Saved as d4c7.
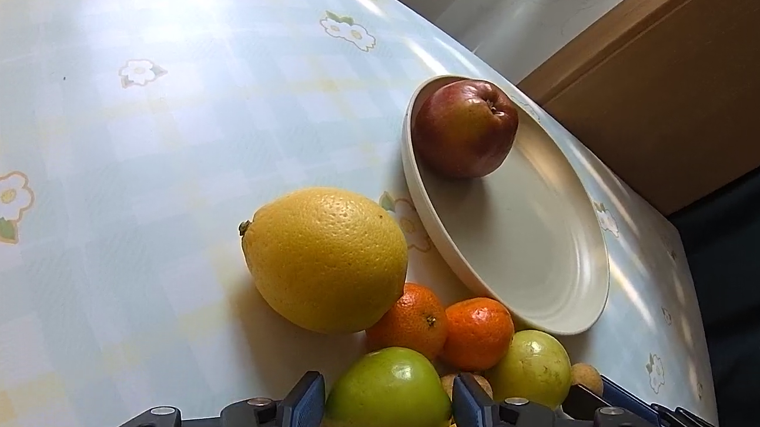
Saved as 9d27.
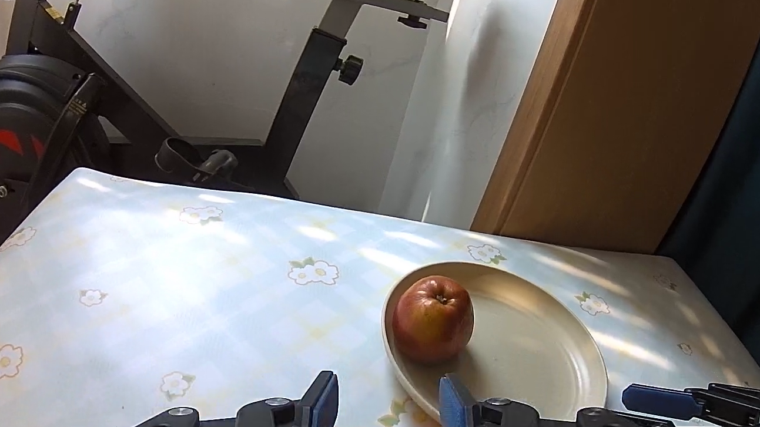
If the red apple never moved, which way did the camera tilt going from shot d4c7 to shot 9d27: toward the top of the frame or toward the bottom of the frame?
toward the top of the frame
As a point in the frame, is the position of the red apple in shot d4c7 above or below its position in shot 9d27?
above
